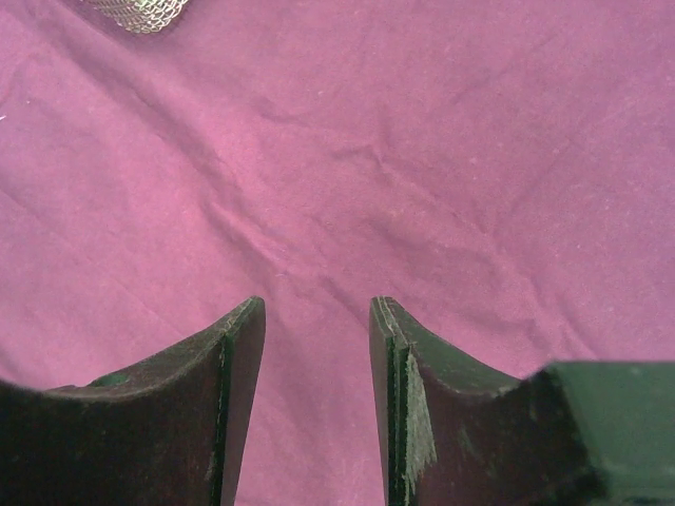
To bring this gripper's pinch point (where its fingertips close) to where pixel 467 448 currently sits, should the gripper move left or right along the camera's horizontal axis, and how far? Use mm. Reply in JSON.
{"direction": "right", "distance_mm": 26}

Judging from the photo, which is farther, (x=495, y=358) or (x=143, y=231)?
(x=143, y=231)

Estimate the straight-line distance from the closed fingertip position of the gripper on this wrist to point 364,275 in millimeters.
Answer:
100

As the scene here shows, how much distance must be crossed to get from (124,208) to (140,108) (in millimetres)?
64

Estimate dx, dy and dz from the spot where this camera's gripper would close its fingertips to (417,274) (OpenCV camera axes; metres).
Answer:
(0.054, -0.006, 0.093)

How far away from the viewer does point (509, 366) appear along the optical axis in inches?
9.41

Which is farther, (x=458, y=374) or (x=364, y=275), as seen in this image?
(x=364, y=275)

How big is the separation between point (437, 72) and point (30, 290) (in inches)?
11.90

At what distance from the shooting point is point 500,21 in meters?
0.225

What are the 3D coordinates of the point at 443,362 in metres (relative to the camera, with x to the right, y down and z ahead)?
(0.021, 0.021, 0.084)

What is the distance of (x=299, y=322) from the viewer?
255mm

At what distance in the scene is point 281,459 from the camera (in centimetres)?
26.5

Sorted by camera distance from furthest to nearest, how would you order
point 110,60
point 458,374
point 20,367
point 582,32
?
point 20,367 → point 110,60 → point 582,32 → point 458,374

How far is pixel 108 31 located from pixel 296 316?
215 millimetres

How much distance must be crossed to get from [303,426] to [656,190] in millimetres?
243

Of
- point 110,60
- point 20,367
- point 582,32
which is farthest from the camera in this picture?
point 20,367

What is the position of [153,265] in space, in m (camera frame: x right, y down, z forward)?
(-0.120, 0.005, 0.269)

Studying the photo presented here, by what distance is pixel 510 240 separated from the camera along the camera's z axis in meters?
0.233

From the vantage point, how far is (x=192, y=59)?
0.253 metres

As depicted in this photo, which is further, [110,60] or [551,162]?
[110,60]

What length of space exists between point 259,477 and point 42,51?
1.023ft

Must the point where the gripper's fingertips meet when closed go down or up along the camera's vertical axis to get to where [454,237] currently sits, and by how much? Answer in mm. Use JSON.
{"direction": "up", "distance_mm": 28}

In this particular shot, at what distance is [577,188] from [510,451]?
22.0 cm

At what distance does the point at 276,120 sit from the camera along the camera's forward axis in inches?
9.74

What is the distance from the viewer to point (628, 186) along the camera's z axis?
0.222 m

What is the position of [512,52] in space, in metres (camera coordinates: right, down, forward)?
(0.095, -0.112, 0.226)

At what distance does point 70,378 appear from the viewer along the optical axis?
0.284m
